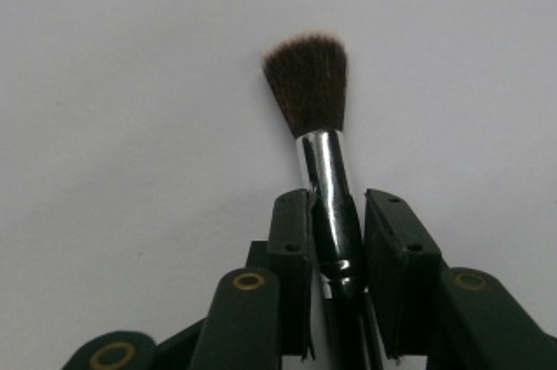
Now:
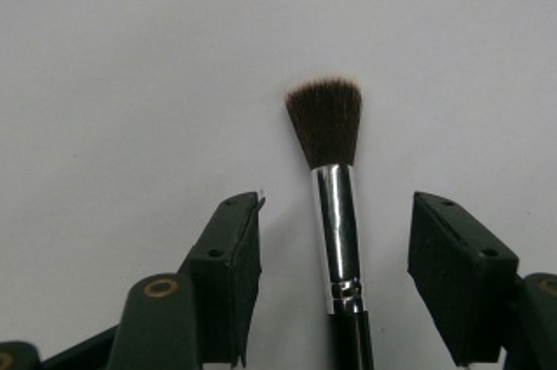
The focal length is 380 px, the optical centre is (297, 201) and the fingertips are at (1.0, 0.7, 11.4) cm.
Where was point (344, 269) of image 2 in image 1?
[339, 246]
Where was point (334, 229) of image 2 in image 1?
[326, 202]
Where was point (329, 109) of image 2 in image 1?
[309, 68]
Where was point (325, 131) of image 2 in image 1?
[307, 94]
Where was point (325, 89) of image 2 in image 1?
[303, 47]
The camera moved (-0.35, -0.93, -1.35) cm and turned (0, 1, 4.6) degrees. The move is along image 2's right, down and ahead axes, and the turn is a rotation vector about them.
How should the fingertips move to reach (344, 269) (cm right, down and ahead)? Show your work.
Same point in image 1: (339, 246)
Lens distortion: small
Corrected for the turn = (339, 246) rotated by (0, -1, -4.6) degrees = (336, 243)
Parallax in y = 243 - 269 = -26 px
Pixels from centre = 243 - 201 = 42 px
Depth = (focal length · move down - pixels from centre · move ahead) / parallax = (380 · (-0.93) - 42 · (-1.35)) / (-26) = (-353.4 - (-56.7)) / (-26) = -296.7 / (-26) = 11.4 cm
Right of the camera = (x - centre x) · depth / focal length = (344 - 297) · 11.4 / 380 = 1.4 cm
Down from the camera = (y - centre y) · depth / focal length = (269 - 201) · 11.4 / 380 = 2.0 cm
Offset = (right, down, depth) - fingertips = (1.4, 2.0, 11.4) - (1.0, 0.7, 11.4) = (0.4, 1.3, 0.0) cm
Would closing now pinch that exact spot? maybe
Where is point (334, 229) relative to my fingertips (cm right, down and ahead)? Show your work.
Same point in image 1: (326, 202)
Lens distortion: small
Corrected for the turn = (326, 202) rotated by (0, -1, -4.6) degrees = (319, 200)
Parallax in y = 200 - 229 = -29 px
Pixels from centre = 200 - 201 = -1 px
Depth = (focal length · move down - pixels from centre · move ahead) / parallax = (380 · (-0.93) - (-1) · (-1.35)) / (-29) = (-353.4 - 1.35) / (-29) = -354.75 / (-29) = 12.2 cm
Right of the camera = (x - centre x) · depth / focal length = (334 - 297) · 12.2 / 380 = 1.2 cm
Down from the camera = (y - centre y) · depth / focal length = (229 - 201) · 12.2 / 380 = 0.9 cm
Offset = (right, down, depth) - fingertips = (1.2, 0.9, 12.2) - (1.0, 0.7, 11.4) = (0.2, 0.2, 0.8) cm
Would closing now pinch that exact spot? maybe
